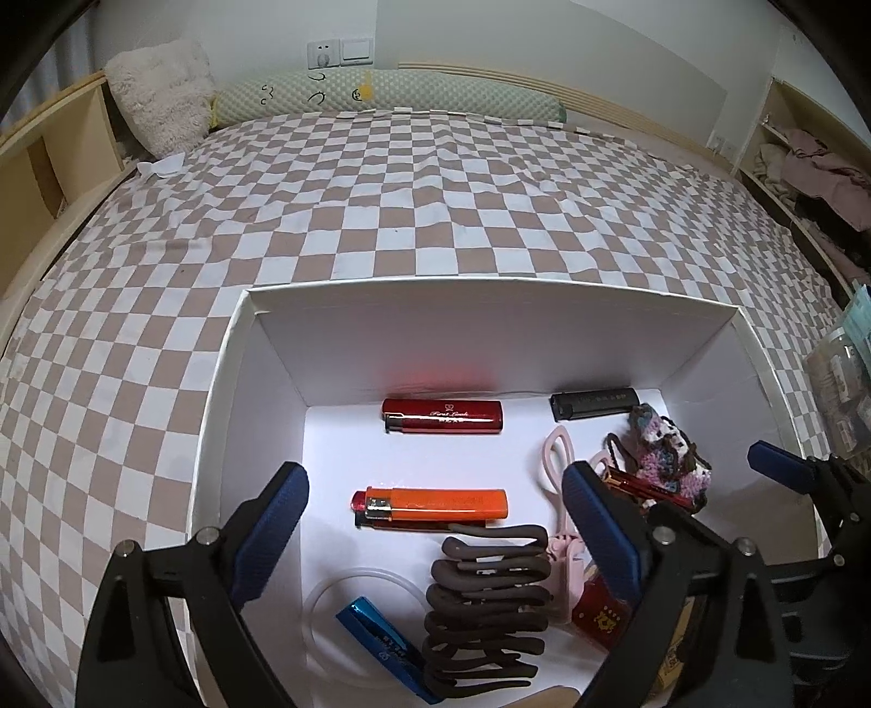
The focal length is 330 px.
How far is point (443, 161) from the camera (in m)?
0.43
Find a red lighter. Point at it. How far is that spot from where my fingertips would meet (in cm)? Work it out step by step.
Where the fingertips would meet: pixel (431, 460), depth ≈ 13.1 cm
Red lighter: pixel (403, 414), depth ≈ 21.8 cm
Ahead = object depth - fingertip depth = 21.8 - 13.1 = 8.7 cm
Right of the fingertips ≈ -1.9 cm
Down from the fingertips ≈ -0.8 cm
Total distance = √(ahead² + right² + down²) = √(8.7² + (-1.9)² + (-0.8)²) = 8.9 cm
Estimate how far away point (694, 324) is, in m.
0.18
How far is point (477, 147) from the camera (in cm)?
48.9
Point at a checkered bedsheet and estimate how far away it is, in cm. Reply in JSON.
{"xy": [549, 217], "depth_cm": 37.2}
